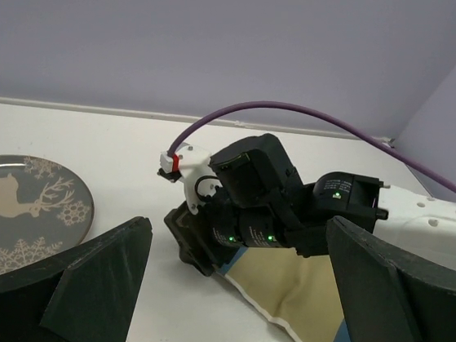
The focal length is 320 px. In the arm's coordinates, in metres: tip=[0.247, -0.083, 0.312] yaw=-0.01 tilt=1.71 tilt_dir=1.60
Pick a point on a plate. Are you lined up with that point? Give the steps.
Plate: pixel (28, 210)
Going straight down, the gripper lands: below the picture
Offset right in the picture ~ -0.220 m
Offset up in the picture ~ 0.205 m
Picture right, in the arm's axes = (cos(yaw), sin(yaw)) = (cos(-0.01), sin(-0.01)) = (1.000, -0.010)
Picture up, in the arm's axes = (-sin(yaw), cos(yaw)) = (0.010, 1.000)
Move = offset right * picture right + offset up * picture up = -0.220 * (1.000, -0.010) + 0.205 * (0.010, 1.000) = (-0.218, 0.207) m
Target = tip + move = (0.247, -0.083) + (-0.218, 0.207) = (0.029, 0.124) m
Distance to move = sqrt((-0.218)**2 + 0.207**2) = 0.301 m
Lined up (within 0.02 m)? 0.301 >= 0.02, so no
